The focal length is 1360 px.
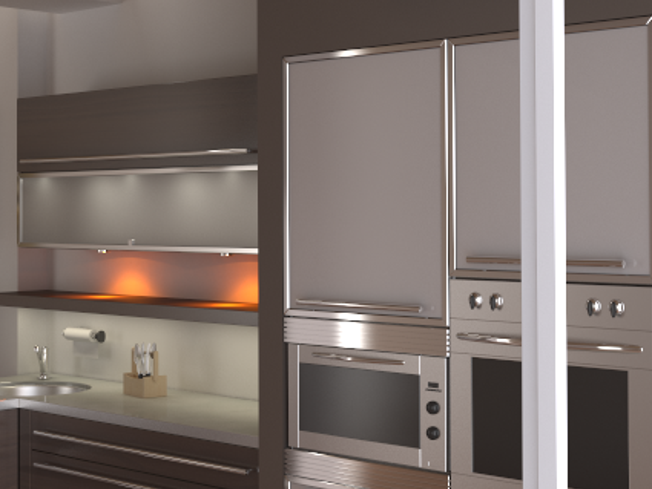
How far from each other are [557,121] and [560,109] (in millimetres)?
15

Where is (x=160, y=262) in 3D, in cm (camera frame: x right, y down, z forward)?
(-65, 7, 528)

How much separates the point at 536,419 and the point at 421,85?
2.26m

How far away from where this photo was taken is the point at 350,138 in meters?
3.85

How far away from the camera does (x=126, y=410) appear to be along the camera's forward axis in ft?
15.4

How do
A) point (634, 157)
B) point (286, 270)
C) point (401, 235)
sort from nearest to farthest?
point (634, 157) < point (401, 235) < point (286, 270)

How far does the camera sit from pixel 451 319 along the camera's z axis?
3.61m

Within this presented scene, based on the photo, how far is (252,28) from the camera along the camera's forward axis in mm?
4922

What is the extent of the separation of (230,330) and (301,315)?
109cm

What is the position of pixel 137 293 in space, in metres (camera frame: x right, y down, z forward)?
(-0.75, 0.19, 5.37)

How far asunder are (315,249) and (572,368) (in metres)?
0.90

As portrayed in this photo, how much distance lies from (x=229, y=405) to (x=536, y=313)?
3.41 m

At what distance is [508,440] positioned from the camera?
3.51m

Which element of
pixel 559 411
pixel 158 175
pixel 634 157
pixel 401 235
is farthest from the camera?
pixel 158 175

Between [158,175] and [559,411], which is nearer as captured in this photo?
[559,411]

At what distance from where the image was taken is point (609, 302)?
10.8 feet

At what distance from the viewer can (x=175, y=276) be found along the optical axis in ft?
17.1

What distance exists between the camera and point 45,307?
5283 millimetres

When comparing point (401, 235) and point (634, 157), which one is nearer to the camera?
point (634, 157)

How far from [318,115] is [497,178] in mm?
645

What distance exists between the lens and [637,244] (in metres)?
3.27

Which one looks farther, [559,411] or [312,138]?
[312,138]

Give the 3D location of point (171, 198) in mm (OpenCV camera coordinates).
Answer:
(-547, -163, 4775)
